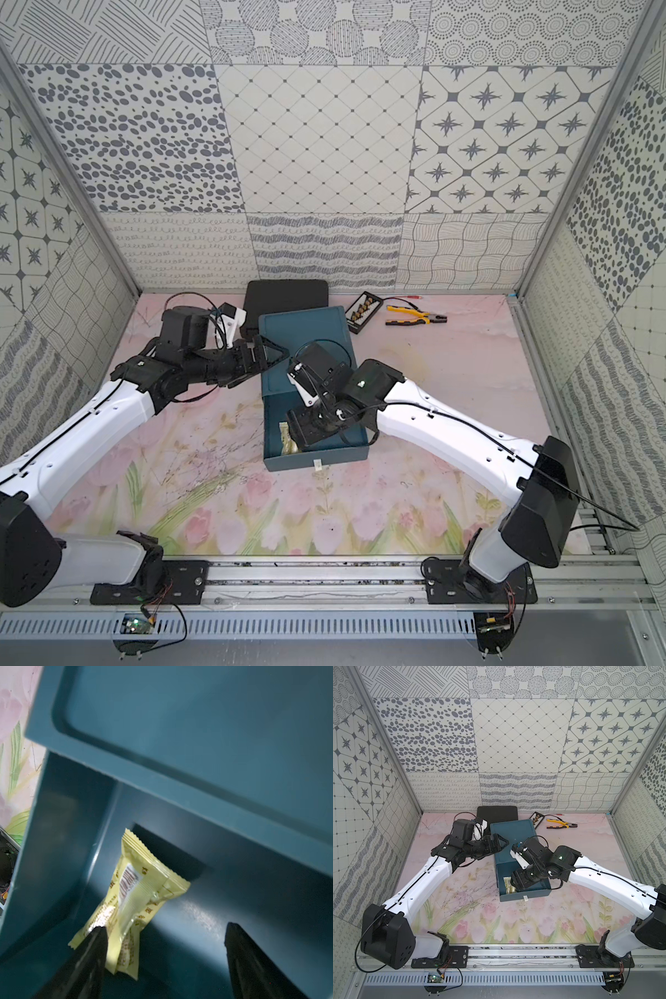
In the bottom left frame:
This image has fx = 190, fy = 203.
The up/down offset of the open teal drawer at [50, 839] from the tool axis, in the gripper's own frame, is 39 mm up.
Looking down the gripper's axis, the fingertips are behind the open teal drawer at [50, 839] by 23 mm.
